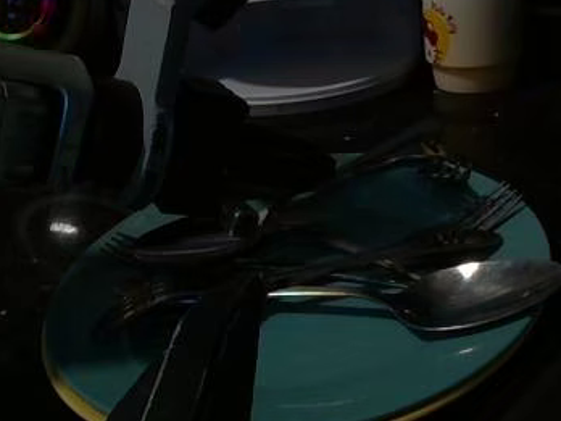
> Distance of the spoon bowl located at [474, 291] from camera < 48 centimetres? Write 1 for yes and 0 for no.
1
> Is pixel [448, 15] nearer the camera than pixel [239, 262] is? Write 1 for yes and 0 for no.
0
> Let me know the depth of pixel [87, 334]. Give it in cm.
28.2 centimetres.
